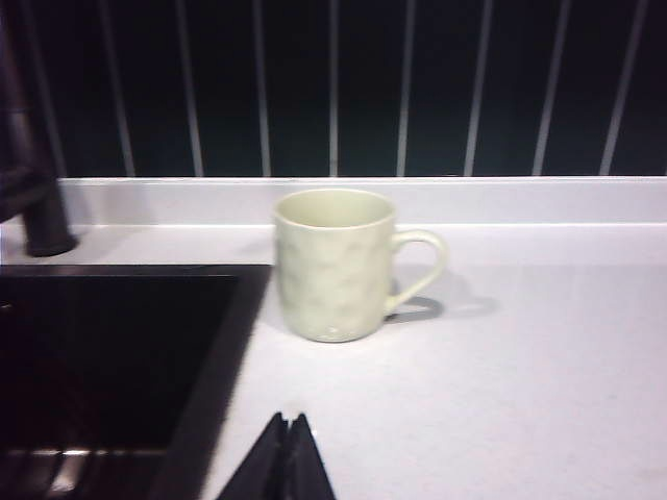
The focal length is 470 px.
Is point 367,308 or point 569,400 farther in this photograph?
point 367,308

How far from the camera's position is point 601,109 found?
0.52 meters

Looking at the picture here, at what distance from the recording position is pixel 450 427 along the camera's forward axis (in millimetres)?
270

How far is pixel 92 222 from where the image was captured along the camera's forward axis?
555 millimetres

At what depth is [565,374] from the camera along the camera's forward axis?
31.1 centimetres

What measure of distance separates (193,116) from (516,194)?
14.64 inches

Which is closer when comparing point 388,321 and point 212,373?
point 212,373

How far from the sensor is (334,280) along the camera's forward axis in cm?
31.7

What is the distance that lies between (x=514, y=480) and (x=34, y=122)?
1.631 ft

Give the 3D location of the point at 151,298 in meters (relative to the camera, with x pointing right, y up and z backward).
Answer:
(-0.170, -0.045, -0.431)

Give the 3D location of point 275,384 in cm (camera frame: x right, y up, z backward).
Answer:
(-4.1, -8.7, -30.4)

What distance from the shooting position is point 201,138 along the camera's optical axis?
1.750ft

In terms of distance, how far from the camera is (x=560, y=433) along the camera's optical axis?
0.868 ft

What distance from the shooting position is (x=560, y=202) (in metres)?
0.54

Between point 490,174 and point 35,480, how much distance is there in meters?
0.54

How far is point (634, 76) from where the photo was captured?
1.643ft

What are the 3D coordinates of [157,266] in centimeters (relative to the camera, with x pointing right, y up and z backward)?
(-17.0, -1.7, -44.6)

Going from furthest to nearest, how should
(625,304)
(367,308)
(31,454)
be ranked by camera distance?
(31,454) → (625,304) → (367,308)

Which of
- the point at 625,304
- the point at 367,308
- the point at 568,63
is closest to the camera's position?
the point at 367,308

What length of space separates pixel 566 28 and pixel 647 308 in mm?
289

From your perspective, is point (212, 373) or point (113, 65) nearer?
point (212, 373)

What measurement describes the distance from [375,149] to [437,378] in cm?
30.1

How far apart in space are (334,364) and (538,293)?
7.89 inches
